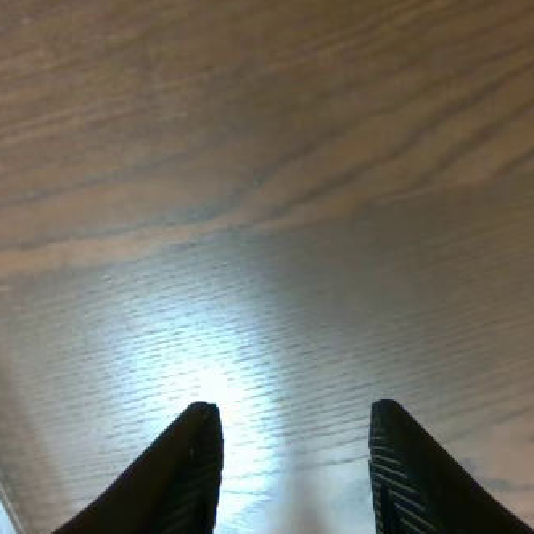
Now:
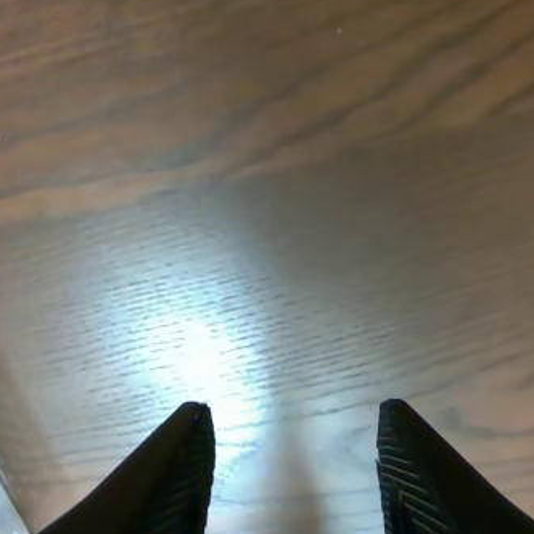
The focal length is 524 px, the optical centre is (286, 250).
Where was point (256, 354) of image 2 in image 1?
[271, 403]
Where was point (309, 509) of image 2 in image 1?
out of view
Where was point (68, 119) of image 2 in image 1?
[96, 176]
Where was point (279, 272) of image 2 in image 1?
[294, 323]
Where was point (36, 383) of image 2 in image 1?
[54, 428]
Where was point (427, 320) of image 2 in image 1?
[440, 372]
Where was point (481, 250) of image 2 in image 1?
[493, 303]
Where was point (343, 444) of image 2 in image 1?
[356, 494]
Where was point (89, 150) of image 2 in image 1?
[115, 205]
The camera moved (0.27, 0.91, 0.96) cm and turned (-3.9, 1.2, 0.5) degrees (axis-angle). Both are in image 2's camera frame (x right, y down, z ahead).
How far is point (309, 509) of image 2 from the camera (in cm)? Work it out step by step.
In image 1: out of view, so can't triangulate
Depth by eye ≈ 37.0 cm
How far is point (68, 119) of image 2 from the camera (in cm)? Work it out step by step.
In image 1: (96, 176)
Lens distortion: small
With the camera's turn undone = (96, 176) rotated by (3.9, -1.2, -0.5) degrees = (80, 140)
Parallax in y = 140 − 119 = 21 px
Pixels from centre = 140 − 250 = -110 px
Depth = (focal length × move down − pixels from centre × move ahead) / parallax = (524 × 0.91 − (-110) × 0.96) / 21 = (476.84 − (-105.6)) / 21 = 582.44 / 21 = 27.7 cm
